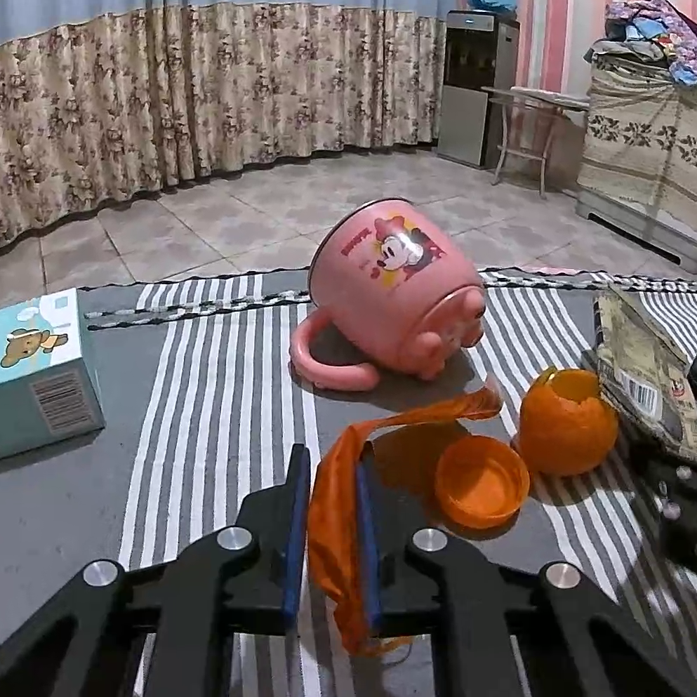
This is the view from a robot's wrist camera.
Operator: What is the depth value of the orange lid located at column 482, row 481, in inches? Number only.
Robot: 6.5
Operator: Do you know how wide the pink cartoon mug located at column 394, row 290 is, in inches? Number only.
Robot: 3.9
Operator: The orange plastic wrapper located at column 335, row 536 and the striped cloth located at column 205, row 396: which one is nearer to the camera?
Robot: orange plastic wrapper
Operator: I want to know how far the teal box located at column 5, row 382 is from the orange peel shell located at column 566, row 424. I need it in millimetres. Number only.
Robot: 238
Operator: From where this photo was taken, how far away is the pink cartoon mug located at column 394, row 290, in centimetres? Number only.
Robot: 18.9
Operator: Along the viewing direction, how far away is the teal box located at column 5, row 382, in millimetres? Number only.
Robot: 152
